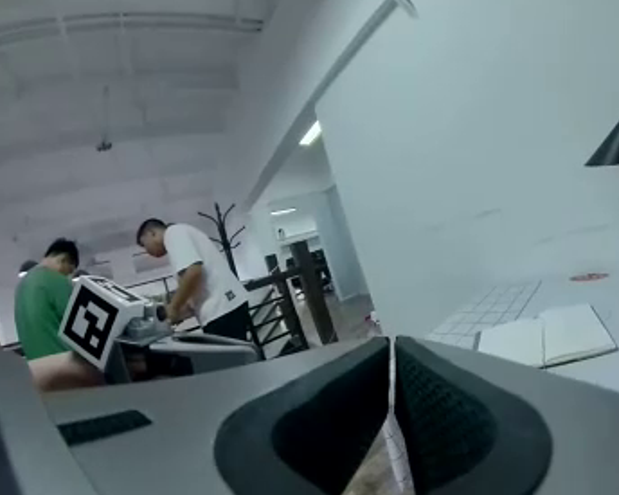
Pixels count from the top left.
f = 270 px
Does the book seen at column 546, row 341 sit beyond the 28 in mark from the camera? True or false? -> False
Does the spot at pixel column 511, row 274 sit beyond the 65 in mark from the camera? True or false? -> False
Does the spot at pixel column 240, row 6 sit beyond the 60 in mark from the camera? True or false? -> True
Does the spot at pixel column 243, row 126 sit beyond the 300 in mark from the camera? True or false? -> False
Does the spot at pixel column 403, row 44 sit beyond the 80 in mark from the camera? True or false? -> False
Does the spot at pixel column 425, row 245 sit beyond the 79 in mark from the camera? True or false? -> False
